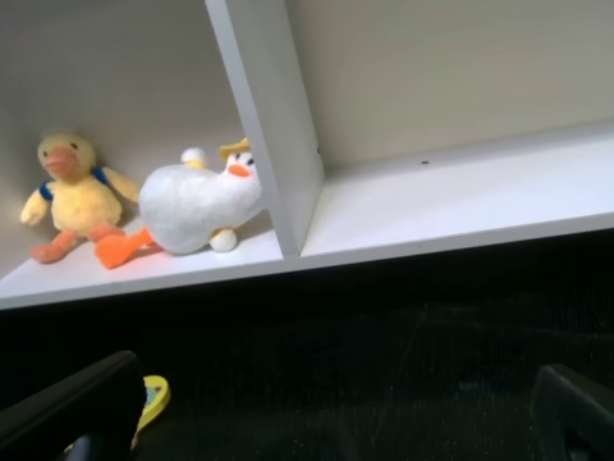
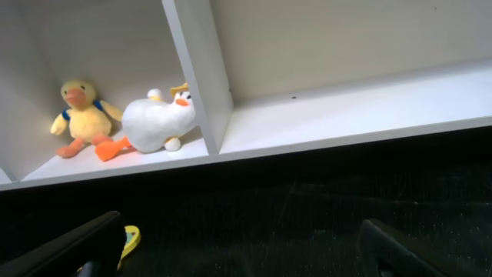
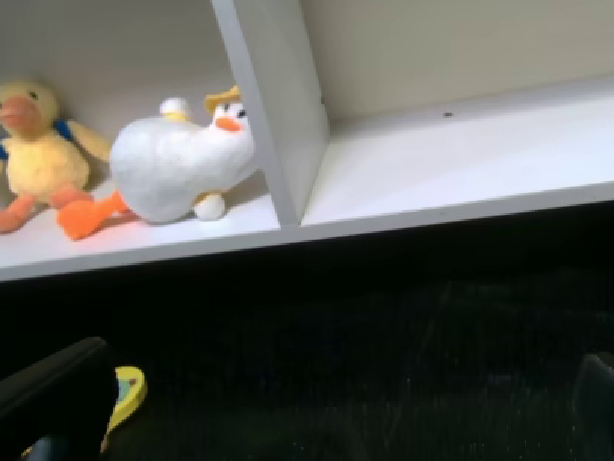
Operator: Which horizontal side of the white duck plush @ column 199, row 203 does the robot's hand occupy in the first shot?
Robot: right
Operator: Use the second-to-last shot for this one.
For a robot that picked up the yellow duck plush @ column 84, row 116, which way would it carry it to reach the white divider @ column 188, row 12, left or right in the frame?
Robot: right
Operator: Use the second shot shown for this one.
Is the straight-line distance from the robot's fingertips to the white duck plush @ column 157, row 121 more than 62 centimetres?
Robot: no
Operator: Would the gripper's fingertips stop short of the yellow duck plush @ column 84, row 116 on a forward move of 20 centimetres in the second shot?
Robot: yes
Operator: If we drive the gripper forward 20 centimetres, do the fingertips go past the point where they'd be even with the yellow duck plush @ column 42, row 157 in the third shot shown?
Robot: no
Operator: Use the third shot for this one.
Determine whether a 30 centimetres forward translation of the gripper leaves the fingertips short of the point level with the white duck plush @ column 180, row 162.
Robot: no
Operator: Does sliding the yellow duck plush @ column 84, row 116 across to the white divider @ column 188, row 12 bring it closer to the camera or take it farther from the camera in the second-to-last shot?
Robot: closer
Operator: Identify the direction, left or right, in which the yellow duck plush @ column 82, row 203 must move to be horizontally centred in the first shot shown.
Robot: right
